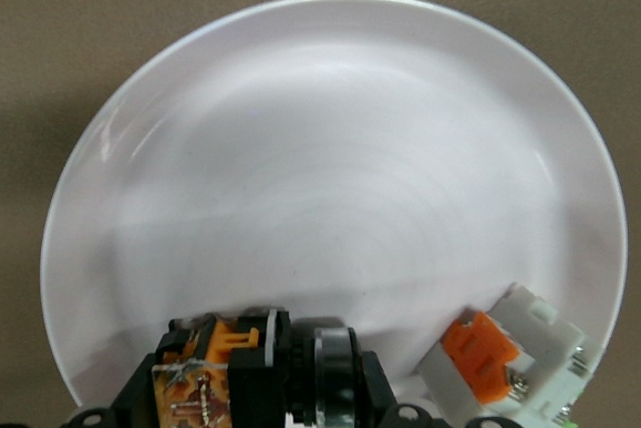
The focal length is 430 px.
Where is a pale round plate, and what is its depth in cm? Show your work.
Location: (364, 160)
Endpoints: (53, 200), (620, 194)
Size in pixels = sqrt((620 - 53)^2 + (200 - 194)^2) = 567 px
Actual size: about 16.8 cm
Distance from the camera = focal length * actual size / size in pixels = 430 * 16.8 / 567 = 12.7 cm
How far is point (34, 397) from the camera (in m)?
0.163
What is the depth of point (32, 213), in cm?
14.3
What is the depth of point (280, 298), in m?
0.154
